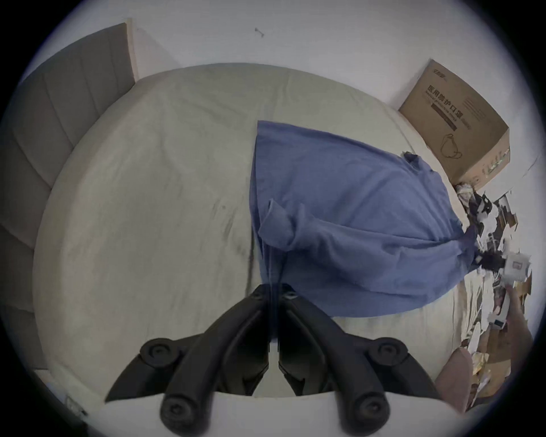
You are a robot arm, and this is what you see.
How far is point x=205, y=137 from where the picture was taken, in m? -> 0.234 meters
How far is point x=390, y=120 from where the picture was taken, in m? -> 0.484 meters
How far is point x=212, y=230 from where the picture was taken, in m? -> 0.175 meters
How far is point x=181, y=186 from where the picture was taken, in m? -> 0.190 meters
